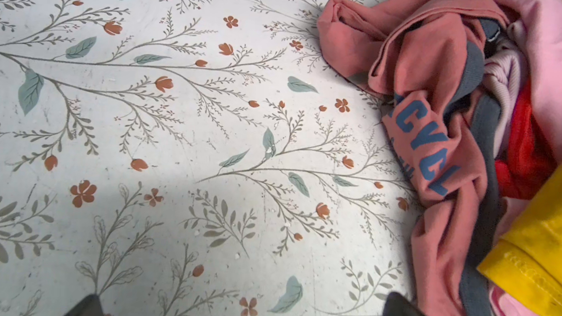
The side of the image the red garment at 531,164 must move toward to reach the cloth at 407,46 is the left.
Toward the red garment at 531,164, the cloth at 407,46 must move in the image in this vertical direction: down.
